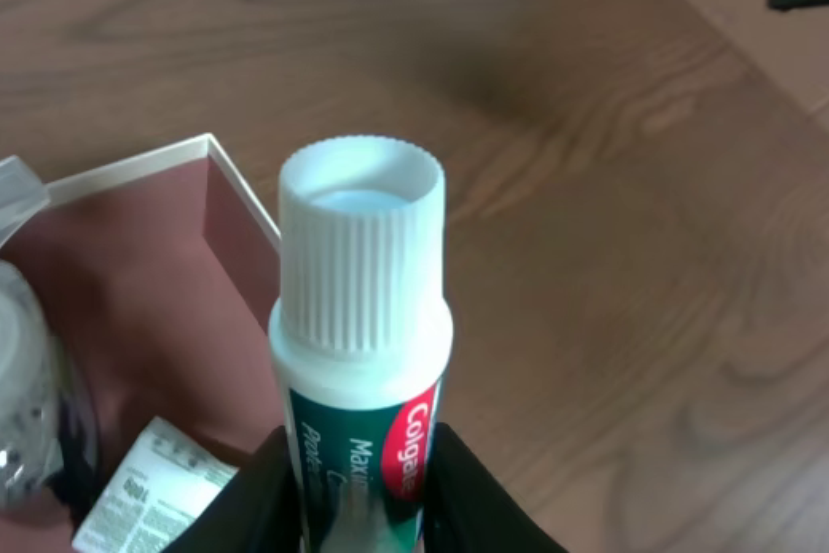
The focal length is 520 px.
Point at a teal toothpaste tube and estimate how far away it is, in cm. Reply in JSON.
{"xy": [359, 321], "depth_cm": 5.9}
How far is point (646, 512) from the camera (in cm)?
30.4
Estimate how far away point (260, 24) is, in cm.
40.9
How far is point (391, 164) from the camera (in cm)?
6.4
